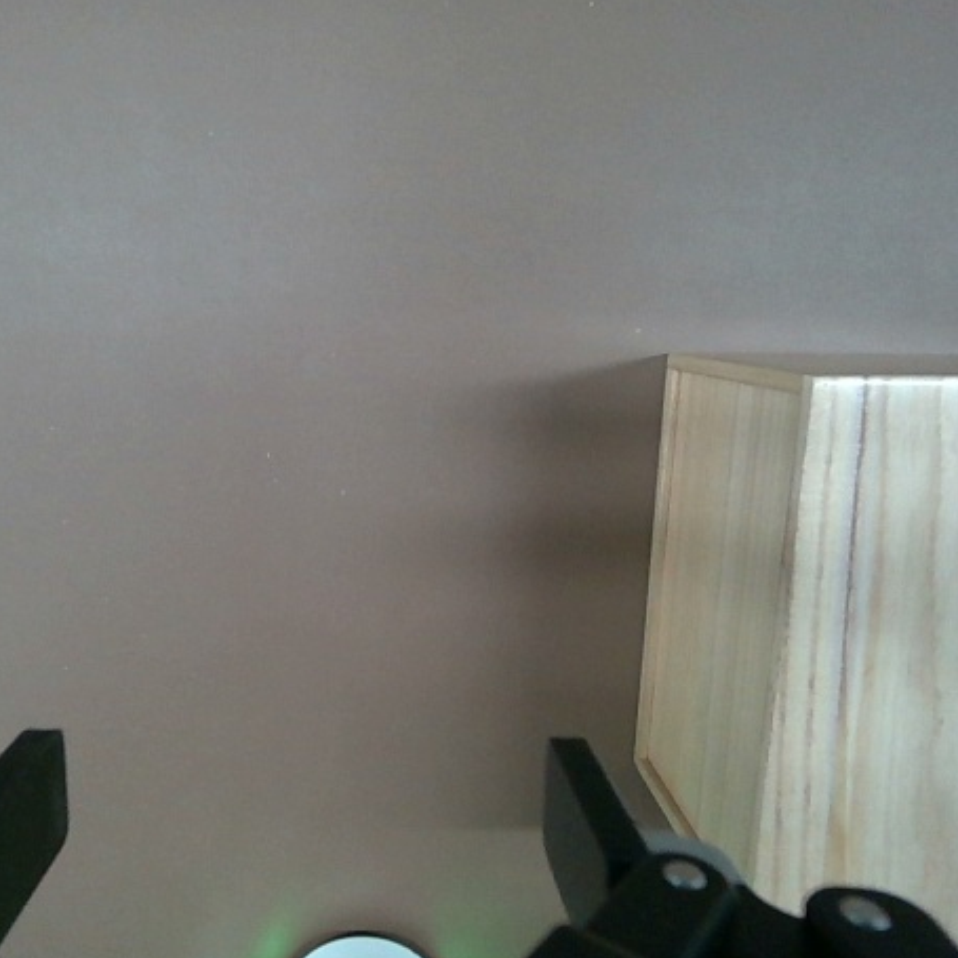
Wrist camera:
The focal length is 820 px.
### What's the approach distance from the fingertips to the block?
In the gripper's forward direction, the gap from the tips to the block measures 284 mm.

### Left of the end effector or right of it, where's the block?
To center on the block, the arm must translate right.

